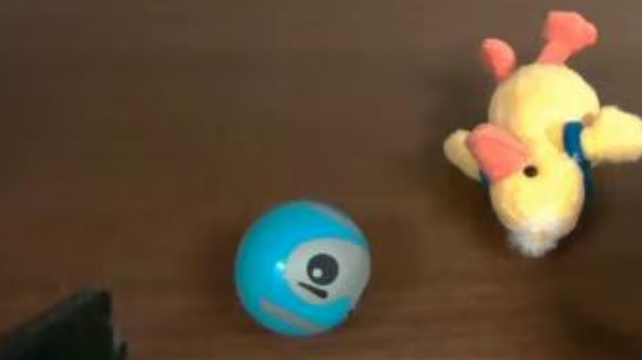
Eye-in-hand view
If I tell the robot to shift its gripper leftward in the camera frame, will that help it reach the blue ball at pixel (303, 268)?
Answer:
Yes
From the camera's view, a person staring at the yellow plush duck at pixel (539, 153) hears 'look at the blue ball at pixel (303, 268)'. Which way do they turn, right or left?
Answer:
Left
To crop the blue ball at pixel (303, 268) out of the photo while keeping the yellow plush duck at pixel (539, 153), which edge should you trim from: bottom or top?
Answer:
Bottom
If the gripper moved a little to the left in this view, would it get closer to the yellow plush duck at pixel (539, 153)?
Answer:
No
